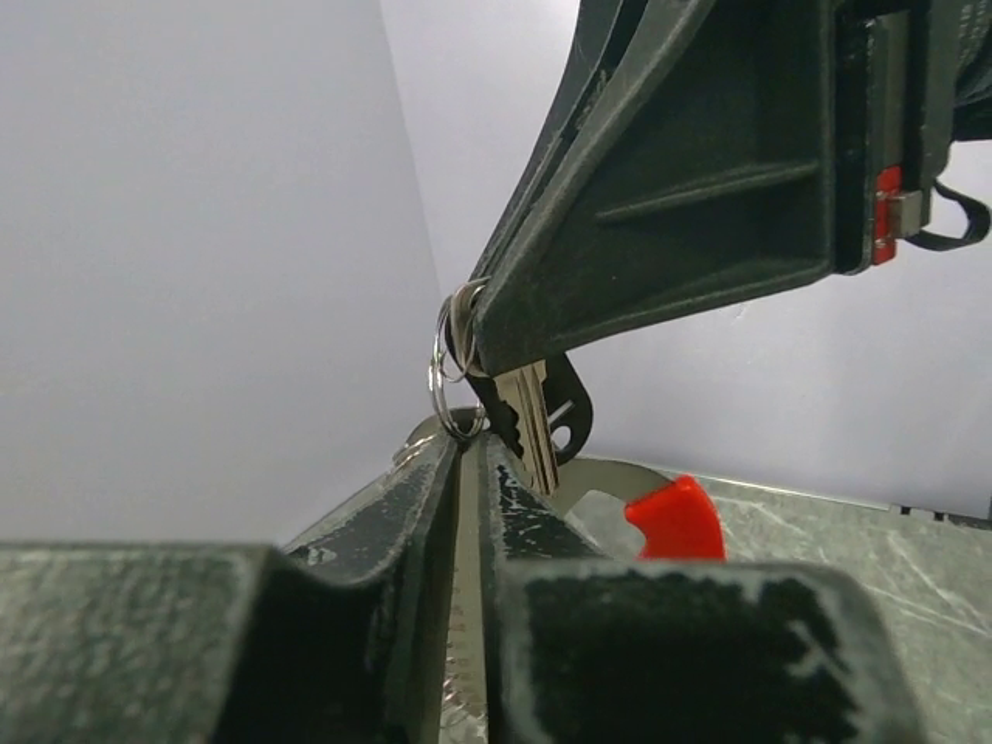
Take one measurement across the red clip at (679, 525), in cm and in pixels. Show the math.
Physical span ≈ 2.0 cm
Edges: (645, 537), (716, 513)
Span in the image = √((716 − 645)² + (537 − 513)²) = 75 px
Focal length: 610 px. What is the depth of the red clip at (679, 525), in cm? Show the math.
Depth = focal length × physical span / span in the image = 610 × 2.0 / 75 = 16.3 cm
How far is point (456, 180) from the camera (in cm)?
85.5
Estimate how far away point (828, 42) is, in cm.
11.1
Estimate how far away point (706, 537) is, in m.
0.16
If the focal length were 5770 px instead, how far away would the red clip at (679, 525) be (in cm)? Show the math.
Depth = focal length × physical span / span in the image = 5770 × 2.0 / 75 = 153.9 cm
